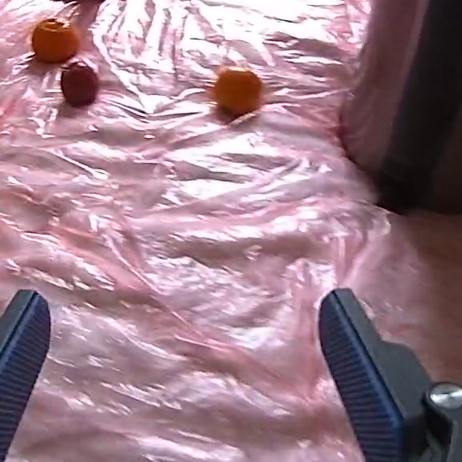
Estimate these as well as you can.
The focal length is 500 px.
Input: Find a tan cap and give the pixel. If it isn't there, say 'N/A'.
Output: N/A
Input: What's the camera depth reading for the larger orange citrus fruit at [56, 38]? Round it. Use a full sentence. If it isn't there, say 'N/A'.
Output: In camera coordinates, the larger orange citrus fruit at [56, 38] has a depth of 43 cm.
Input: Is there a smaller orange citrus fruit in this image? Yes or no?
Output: Yes.
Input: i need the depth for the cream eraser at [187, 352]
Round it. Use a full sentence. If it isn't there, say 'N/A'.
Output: N/A
